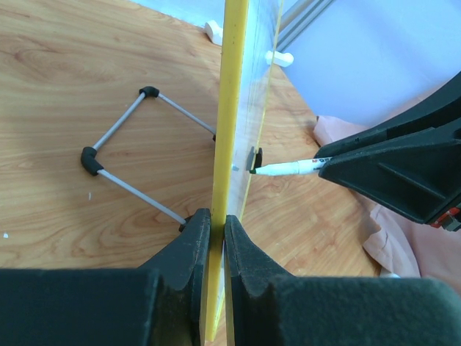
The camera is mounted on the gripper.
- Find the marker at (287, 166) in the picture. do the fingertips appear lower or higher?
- lower
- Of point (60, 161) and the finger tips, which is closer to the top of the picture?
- point (60, 161)
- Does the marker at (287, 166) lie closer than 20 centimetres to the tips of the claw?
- yes
